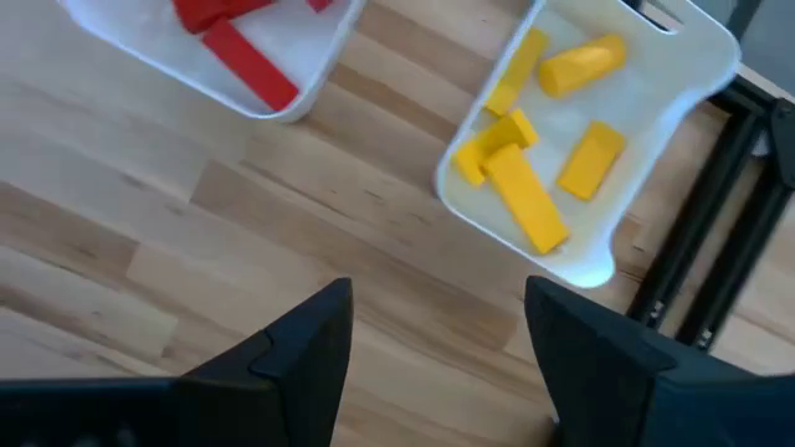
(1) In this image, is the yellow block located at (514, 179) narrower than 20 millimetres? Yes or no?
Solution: No
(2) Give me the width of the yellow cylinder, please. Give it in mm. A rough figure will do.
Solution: Around 28 millimetres
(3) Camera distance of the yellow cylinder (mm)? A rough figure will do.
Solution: Around 314 millimetres
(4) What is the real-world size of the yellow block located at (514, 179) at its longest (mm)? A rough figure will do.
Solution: Around 94 millimetres
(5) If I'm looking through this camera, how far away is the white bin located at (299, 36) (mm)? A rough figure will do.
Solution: Around 308 millimetres
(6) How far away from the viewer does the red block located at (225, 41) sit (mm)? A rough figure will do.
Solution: Around 292 millimetres
